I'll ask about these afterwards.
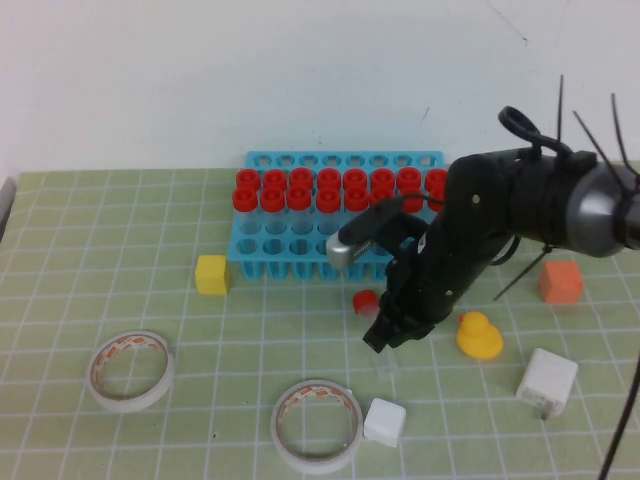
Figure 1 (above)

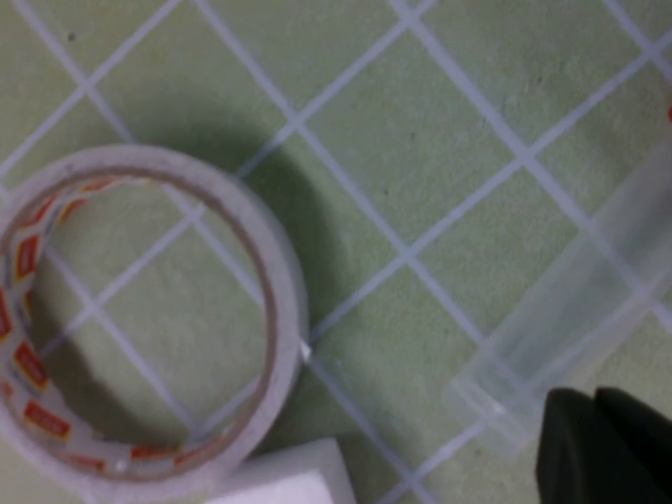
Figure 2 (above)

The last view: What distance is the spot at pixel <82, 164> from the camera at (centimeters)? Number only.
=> 18.2
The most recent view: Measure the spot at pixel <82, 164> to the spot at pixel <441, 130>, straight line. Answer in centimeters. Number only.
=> 10.3
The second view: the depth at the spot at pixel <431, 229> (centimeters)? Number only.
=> 18.6
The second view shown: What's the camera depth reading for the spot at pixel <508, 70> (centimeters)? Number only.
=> 18.2
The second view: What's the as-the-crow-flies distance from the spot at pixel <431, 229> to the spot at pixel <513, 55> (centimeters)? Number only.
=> 5.4
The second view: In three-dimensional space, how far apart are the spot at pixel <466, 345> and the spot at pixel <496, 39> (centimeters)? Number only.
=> 8.9
